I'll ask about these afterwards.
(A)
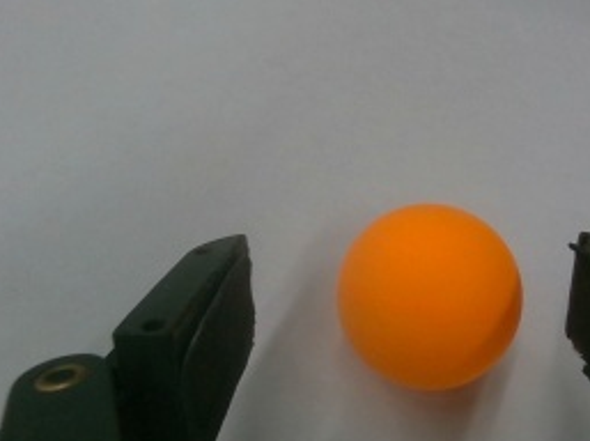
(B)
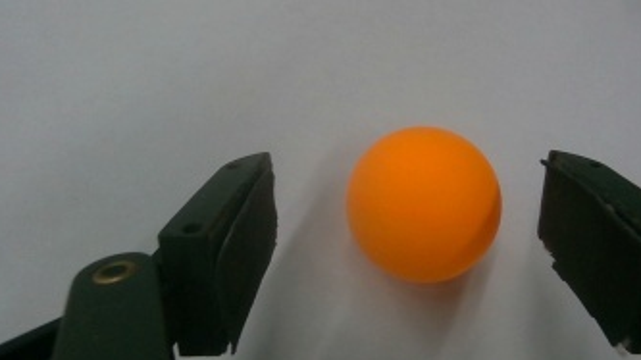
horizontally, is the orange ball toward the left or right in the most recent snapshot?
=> right
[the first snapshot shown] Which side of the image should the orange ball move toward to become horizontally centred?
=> left
